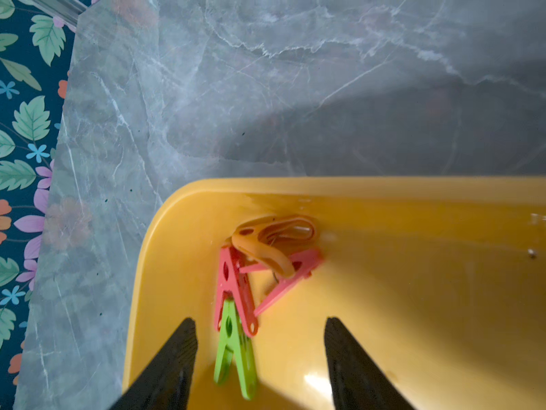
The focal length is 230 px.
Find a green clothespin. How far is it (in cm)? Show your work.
Location: (234, 333)
Edges: (218, 346), (252, 349)
Apparent span = √((252 − 218)² + (349 − 346)²) = 34 px
Real span ≈ 2.3 cm
Distance from the camera = focal length × real span ÷ apparent span = 230 × 2.3 ÷ 34 = 15.6 cm
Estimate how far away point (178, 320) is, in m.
0.142
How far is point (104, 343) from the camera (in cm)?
25.7
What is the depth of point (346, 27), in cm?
14.7
